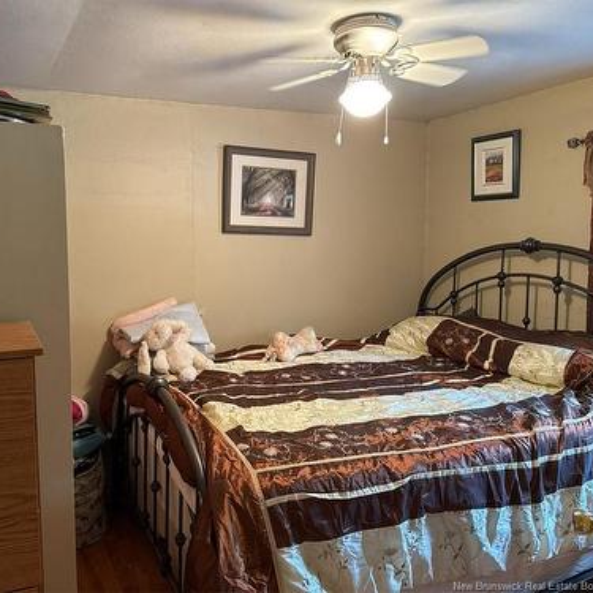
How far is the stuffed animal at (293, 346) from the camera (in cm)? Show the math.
Edge pixels: (263, 357), (323, 347)
True size ≈ 36.4 cm
Apparent size = sqrt((323 - 263)^2 + (357 - 347)^2) = 61 px
Focal length ≈ 540 px
Distance from the camera = focal length * true size / apparent size = 540 * 36.4 / 61 = 322.2 cm
